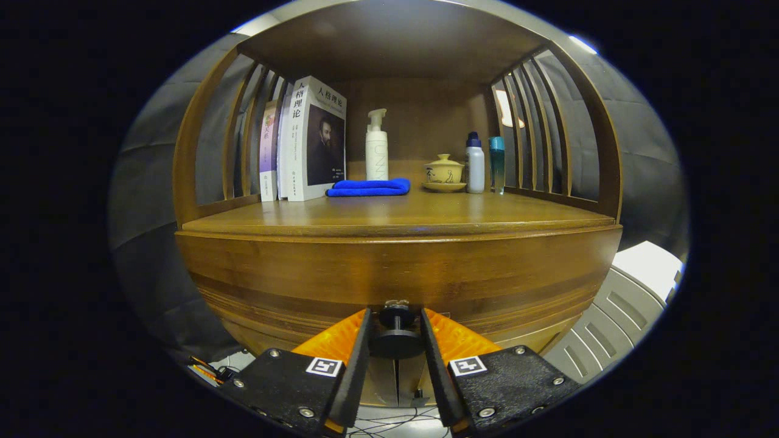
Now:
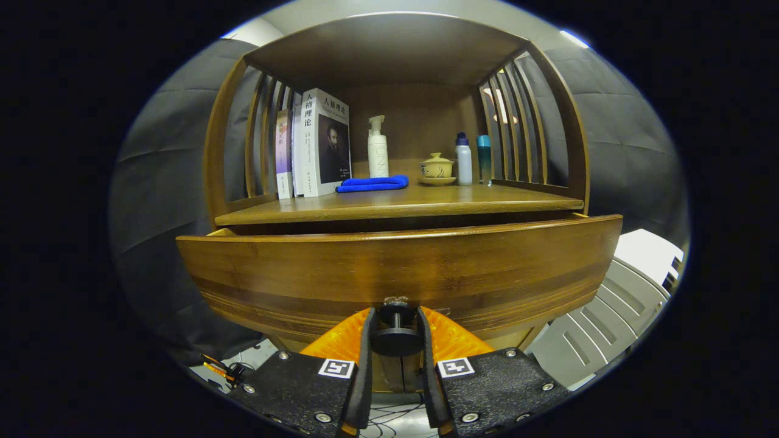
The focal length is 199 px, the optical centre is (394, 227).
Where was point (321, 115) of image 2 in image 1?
[313, 106]
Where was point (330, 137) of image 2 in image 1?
[323, 132]
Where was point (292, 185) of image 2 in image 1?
[276, 186]
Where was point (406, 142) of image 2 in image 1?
[409, 140]
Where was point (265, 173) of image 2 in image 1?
[246, 172]
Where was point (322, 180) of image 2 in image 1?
[310, 181]
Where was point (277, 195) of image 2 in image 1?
[259, 197]
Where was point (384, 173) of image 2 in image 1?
[383, 175]
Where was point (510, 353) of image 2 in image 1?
on the gripper
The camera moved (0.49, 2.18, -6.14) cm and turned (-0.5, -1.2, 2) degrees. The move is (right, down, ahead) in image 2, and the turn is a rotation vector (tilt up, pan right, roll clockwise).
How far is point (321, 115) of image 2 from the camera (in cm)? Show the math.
Match in image 1: (313, 106)
Lens distortion: too large to triangulate
Depth by eye ≈ 33.3 cm
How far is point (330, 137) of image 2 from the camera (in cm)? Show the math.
Match in image 1: (323, 132)
Lens distortion: too large to triangulate
Depth by eye ≈ 38.3 cm
